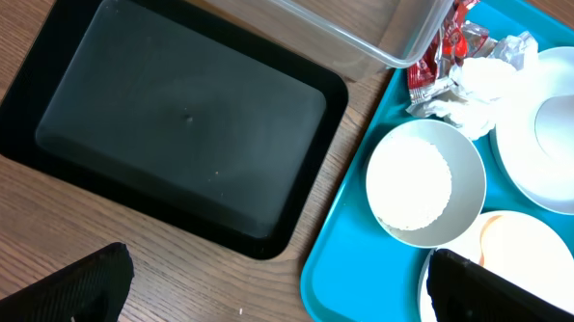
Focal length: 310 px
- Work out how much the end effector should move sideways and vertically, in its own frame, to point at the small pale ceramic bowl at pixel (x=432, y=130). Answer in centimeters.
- 15.1 cm to the right, 4.7 cm down
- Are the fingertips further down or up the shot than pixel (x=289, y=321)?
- up
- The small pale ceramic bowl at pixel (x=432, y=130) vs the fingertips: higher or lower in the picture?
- higher
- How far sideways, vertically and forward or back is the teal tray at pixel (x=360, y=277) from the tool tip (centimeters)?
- 8.4 cm to the right, 19.3 cm down, 16.5 cm forward
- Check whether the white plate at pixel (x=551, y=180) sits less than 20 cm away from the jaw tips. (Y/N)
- N
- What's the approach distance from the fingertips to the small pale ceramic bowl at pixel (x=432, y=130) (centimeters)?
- 21.7 cm
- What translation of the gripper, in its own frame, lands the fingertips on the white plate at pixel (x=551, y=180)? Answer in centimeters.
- 31.2 cm to the right, 11.7 cm down, 23.6 cm forward
